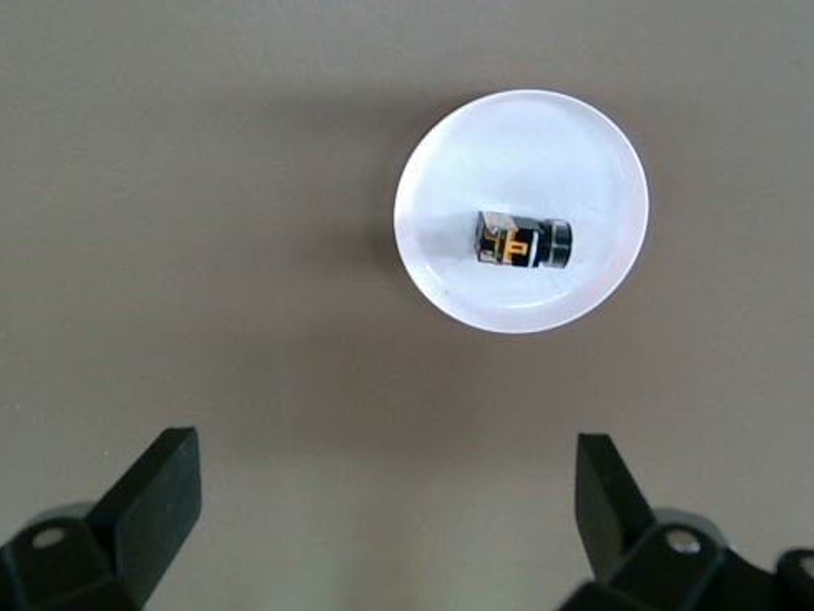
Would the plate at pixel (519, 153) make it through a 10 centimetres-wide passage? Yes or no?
no
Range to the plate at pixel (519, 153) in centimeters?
46.9 centimetres
